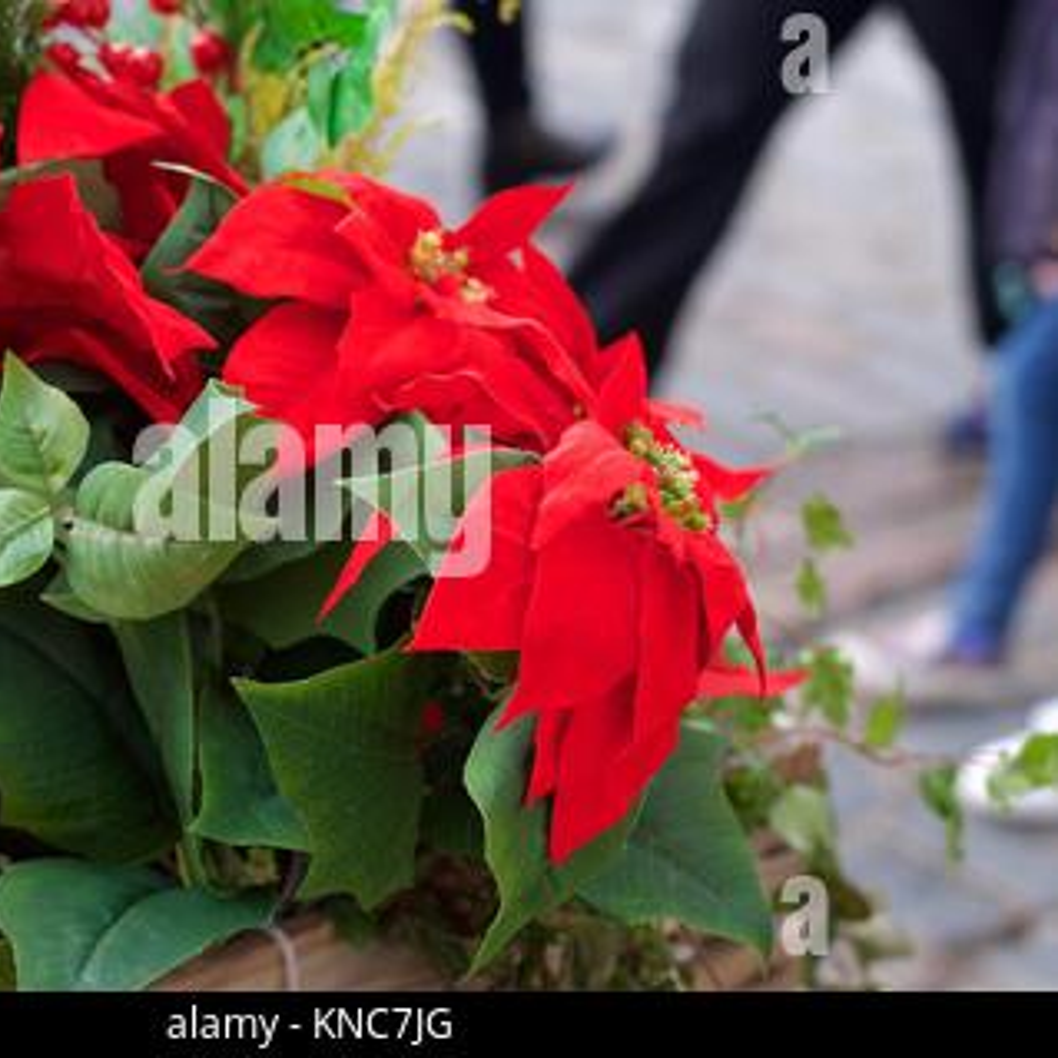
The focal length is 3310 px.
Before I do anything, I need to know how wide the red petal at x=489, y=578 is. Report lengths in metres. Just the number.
0.04
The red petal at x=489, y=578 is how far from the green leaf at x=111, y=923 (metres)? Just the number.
0.27
